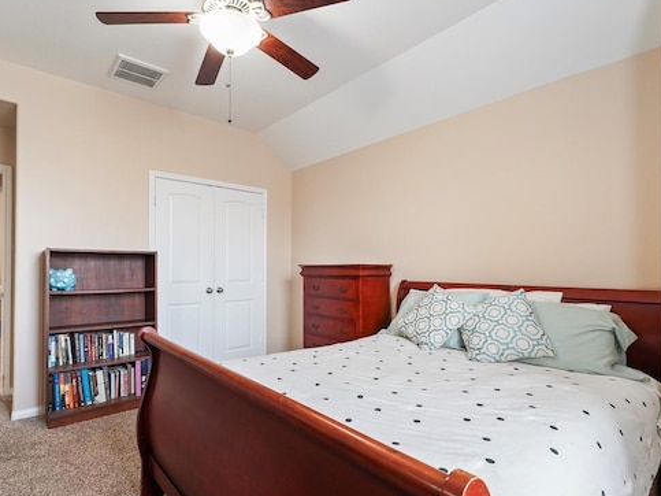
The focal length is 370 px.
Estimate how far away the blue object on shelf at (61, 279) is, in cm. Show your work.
Opposite edges: (48, 279), (76, 279)
Actual size ≈ 21.8 cm
Size in pixels = 76 − 48 = 28 px
Depth = focal length × actual size / size in pixels = 370 × 21.8 / 28 = 288.1 cm
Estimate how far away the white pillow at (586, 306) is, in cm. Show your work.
Opposite edges: (566, 303), (611, 309)
Actual size ≈ 24.5 cm
Size in pixels = √((611 − 566)² + (309 − 303)²) = 45 px
Depth = focal length × actual size / size in pixels = 370 × 24.5 / 45 = 201.4 cm
